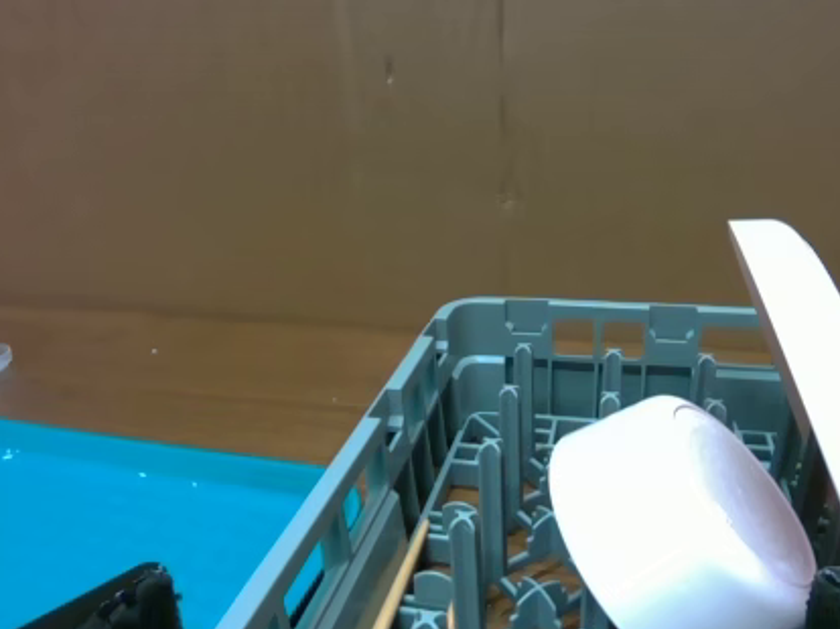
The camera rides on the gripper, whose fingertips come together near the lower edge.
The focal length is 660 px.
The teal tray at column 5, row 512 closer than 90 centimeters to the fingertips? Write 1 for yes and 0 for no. 1
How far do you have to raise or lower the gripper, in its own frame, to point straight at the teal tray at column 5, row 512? down by 18.7 centimeters
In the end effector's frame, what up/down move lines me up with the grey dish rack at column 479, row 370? down by 12.3 centimeters
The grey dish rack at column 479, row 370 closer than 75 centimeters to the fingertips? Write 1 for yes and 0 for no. 1
